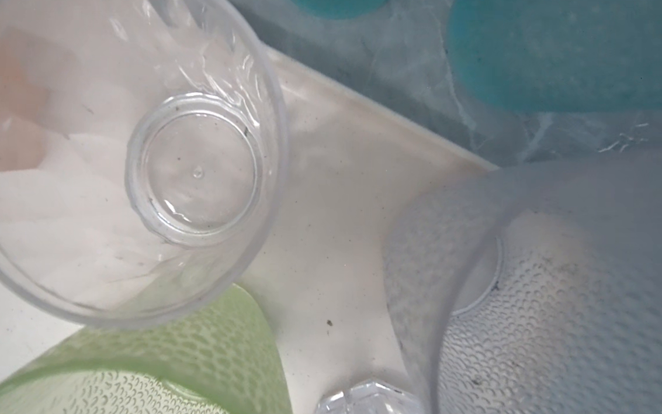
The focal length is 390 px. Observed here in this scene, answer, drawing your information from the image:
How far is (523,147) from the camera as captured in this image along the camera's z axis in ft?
0.577

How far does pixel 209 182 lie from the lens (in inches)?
6.32

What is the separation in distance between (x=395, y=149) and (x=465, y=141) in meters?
0.032

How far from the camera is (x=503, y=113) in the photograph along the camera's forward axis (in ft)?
0.572

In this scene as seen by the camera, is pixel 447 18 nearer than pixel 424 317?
No

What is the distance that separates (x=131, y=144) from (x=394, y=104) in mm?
107

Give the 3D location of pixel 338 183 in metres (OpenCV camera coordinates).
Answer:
(0.002, -0.009, 0.166)

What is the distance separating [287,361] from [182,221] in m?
0.073

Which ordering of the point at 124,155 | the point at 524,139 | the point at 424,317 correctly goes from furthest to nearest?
the point at 524,139 > the point at 124,155 > the point at 424,317

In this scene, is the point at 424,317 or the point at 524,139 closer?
the point at 424,317

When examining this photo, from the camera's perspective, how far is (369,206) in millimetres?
168

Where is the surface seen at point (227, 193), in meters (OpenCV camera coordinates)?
(-0.044, -0.005, 0.162)

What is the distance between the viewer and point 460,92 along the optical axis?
0.171 m

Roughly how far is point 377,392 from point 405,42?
0.463 ft

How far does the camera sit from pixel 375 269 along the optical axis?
0.559 feet

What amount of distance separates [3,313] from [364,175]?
16.3cm

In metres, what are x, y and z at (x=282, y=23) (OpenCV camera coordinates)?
(-0.020, -0.069, 0.161)

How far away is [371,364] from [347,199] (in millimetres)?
70

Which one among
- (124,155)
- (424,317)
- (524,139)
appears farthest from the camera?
(524,139)

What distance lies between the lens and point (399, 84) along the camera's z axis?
16.8 cm

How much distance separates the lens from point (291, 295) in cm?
16.8

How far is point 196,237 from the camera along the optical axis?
159 mm
